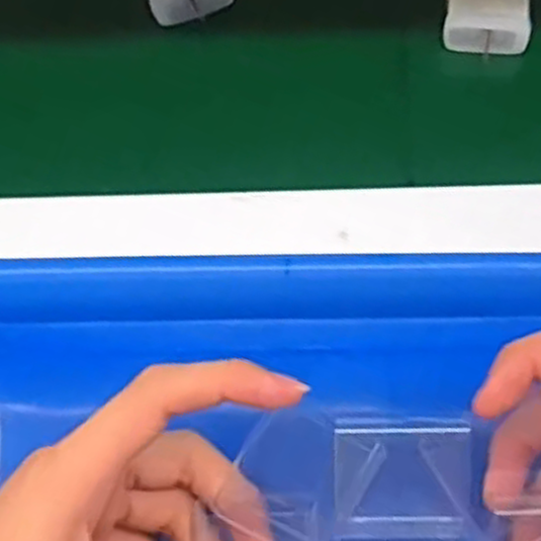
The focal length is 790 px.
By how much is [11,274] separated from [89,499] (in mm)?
119

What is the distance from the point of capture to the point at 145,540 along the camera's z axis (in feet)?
0.961

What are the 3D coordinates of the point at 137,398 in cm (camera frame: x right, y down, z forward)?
(-4.0, 3.9, 24.8)

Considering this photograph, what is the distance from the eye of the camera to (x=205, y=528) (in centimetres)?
28.7

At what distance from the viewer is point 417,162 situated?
0.371 meters

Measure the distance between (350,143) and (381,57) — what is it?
0.176 feet

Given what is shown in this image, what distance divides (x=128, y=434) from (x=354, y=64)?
0.749 feet

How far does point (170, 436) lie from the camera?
283 mm

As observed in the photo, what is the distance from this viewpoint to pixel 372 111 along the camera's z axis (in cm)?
38.0

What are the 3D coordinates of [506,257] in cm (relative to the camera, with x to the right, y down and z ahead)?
(9.7, -0.5, 31.8)

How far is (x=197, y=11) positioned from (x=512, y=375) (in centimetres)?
25.8

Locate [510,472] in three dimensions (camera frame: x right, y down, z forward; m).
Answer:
(0.084, 0.071, 0.269)

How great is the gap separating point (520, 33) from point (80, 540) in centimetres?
30.3

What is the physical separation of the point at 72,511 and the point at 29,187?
177mm

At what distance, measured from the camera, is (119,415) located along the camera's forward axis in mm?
248

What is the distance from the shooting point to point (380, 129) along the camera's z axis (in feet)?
1.231

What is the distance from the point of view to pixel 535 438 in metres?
0.269

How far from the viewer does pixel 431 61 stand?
0.394 metres
